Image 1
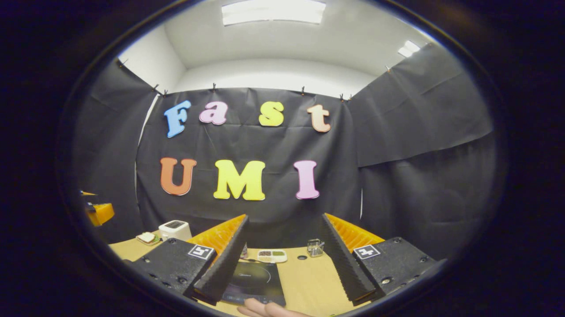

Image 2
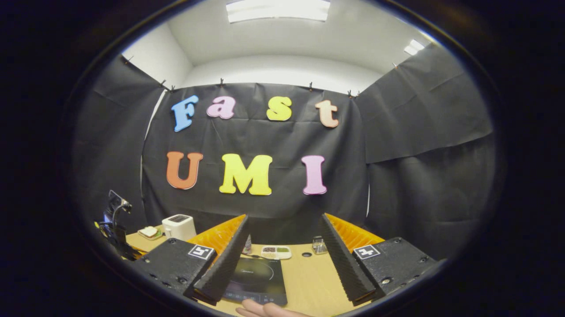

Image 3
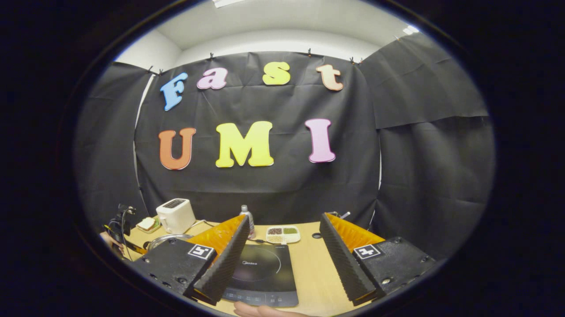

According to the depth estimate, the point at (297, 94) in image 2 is 117.3 centimetres from the camera.
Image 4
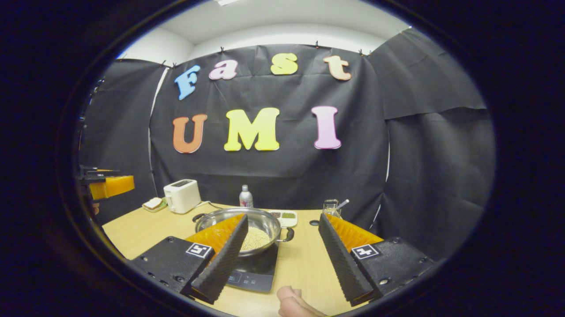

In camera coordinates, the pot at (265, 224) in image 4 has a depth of 44.7 centimetres.
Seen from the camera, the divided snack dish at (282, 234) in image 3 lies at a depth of 59.0 centimetres.
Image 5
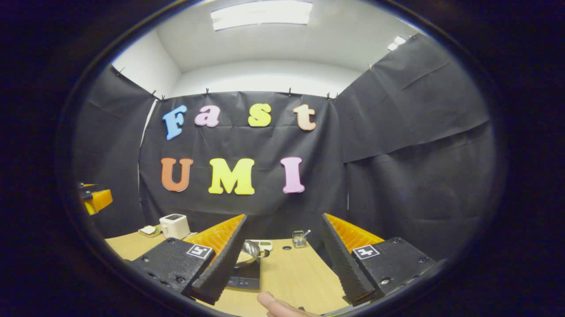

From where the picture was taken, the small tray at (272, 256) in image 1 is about 61.1 centimetres away.
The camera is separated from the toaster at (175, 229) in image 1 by 51.6 centimetres.
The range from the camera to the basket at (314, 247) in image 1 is 63.2 centimetres.
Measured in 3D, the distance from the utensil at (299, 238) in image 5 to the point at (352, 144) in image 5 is 83.7 centimetres.
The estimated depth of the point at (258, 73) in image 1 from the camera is 170.2 centimetres.
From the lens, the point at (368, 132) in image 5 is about 82.3 centimetres away.
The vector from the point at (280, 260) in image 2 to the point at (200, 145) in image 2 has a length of 100.8 centimetres.
